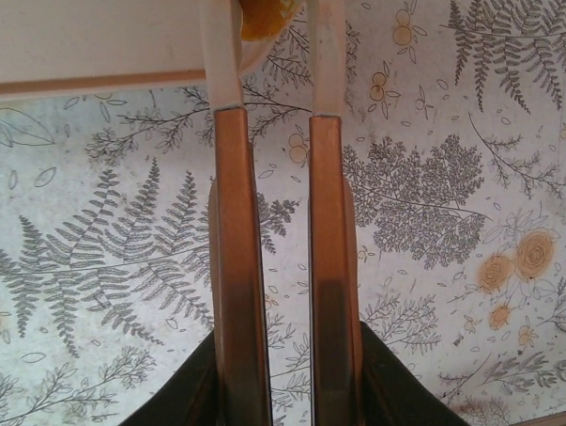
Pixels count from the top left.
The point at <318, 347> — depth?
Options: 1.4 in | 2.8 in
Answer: 2.8 in
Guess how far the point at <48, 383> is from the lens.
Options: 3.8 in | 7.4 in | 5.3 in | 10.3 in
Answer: 7.4 in
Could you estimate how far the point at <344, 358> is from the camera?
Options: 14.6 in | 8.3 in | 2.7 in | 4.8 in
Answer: 2.7 in
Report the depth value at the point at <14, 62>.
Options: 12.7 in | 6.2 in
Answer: 6.2 in
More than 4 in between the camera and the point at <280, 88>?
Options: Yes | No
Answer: Yes
